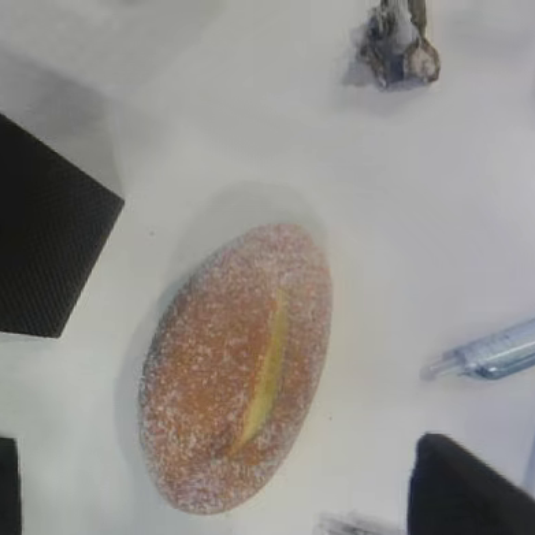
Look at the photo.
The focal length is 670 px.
Give me the longest visible dimension of the bread @ column 234, row 371. (Unit: cm)

11.2

How much is the width of the bread @ column 234, row 371 (cm)?

5.9

How far from the camera would you say the bread @ column 234, row 371 is (cm)?

22.4

